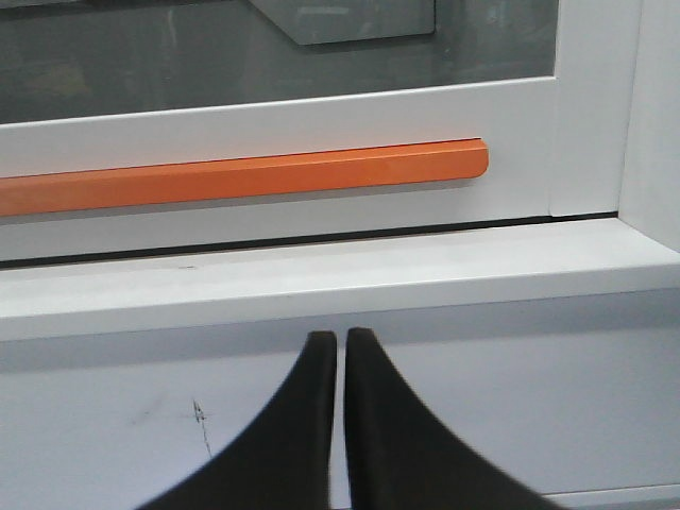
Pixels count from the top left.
distance from camera to point (x=302, y=151): 403 millimeters
depth of point (x=142, y=301): 375 millimeters
point (x=91, y=337) z-depth: 391 millimeters
3D dist point (x=118, y=260) to point (x=91, y=337): 60 millimeters
depth to point (x=118, y=260): 387 millimeters
point-to-point distance point (x=302, y=151)–point (x=142, y=301): 159 millimeters
